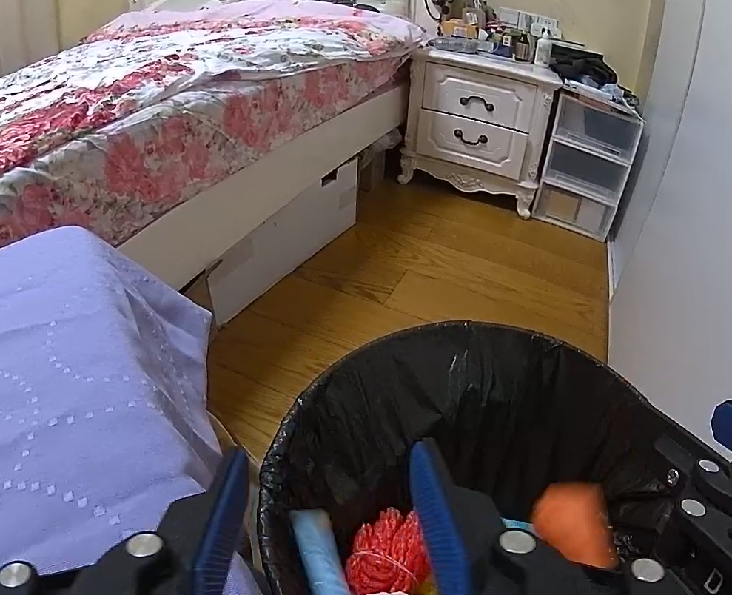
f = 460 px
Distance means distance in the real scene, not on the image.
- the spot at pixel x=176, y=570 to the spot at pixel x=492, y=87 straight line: 164 cm.
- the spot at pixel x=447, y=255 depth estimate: 141 cm.
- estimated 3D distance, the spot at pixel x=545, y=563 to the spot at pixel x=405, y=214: 156 cm.
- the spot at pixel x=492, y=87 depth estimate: 142 cm.
